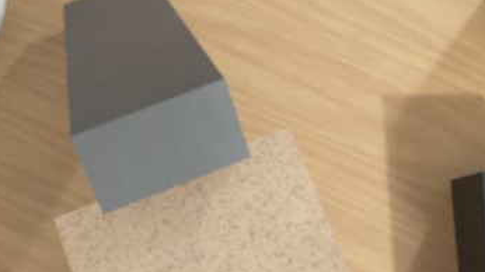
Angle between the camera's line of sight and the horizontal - 81°
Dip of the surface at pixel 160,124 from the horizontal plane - 32°
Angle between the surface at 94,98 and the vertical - 32°
